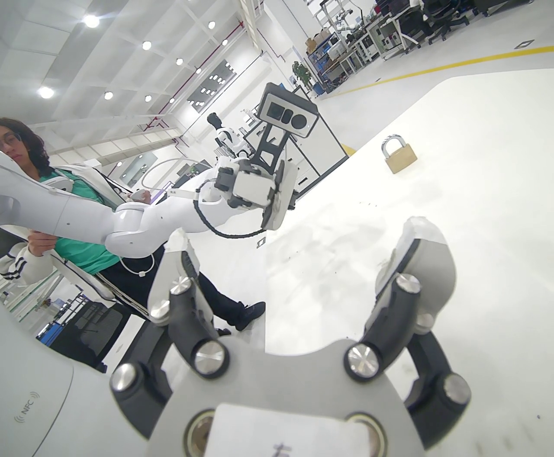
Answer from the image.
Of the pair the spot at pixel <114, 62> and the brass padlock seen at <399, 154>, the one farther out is the spot at pixel <114, 62>.
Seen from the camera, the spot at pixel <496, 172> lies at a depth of 0.22 metres.
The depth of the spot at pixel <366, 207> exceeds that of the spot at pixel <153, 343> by 0.27 metres.
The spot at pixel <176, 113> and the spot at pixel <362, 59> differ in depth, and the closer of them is the spot at pixel <362, 59>.
